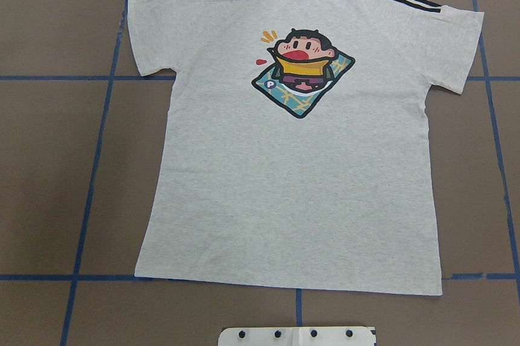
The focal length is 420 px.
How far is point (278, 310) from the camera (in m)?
0.737
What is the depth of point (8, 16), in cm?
94.0
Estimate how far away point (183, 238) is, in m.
0.775
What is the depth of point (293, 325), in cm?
70.6
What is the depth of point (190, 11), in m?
0.958
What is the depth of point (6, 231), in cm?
77.9
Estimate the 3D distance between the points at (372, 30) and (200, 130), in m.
0.429
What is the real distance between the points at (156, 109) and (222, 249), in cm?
31.9
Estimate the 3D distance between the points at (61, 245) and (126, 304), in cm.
16.5
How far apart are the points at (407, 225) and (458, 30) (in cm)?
45.4
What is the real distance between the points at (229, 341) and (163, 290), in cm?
14.7
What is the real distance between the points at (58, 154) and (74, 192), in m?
0.086
